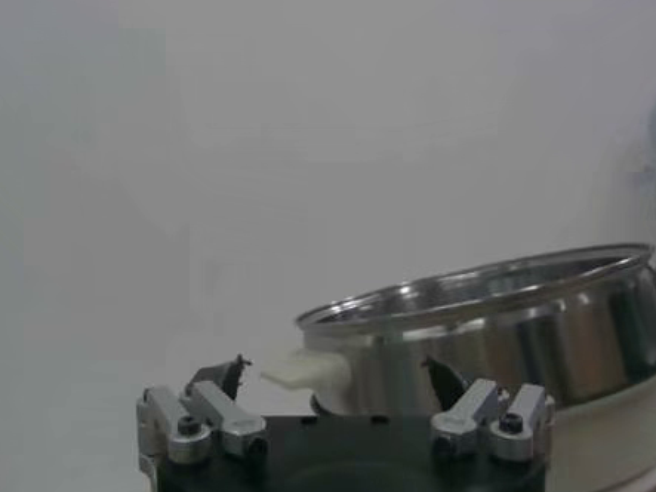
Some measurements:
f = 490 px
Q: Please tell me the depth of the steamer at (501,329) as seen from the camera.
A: About 28.2 cm
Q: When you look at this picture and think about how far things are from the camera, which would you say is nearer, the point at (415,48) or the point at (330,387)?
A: The point at (330,387)
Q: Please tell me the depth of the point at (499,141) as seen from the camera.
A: About 85.6 cm
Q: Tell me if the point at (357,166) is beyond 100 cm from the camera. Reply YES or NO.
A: NO
